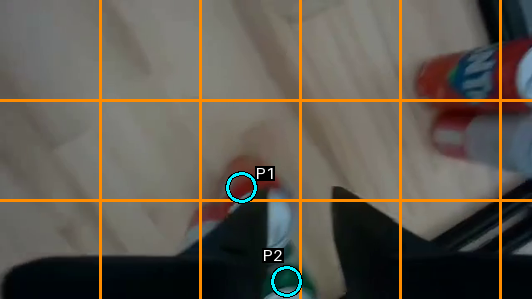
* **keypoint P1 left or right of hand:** Left
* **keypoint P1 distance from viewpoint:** 0.219 m
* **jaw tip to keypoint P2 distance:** 0.149 m
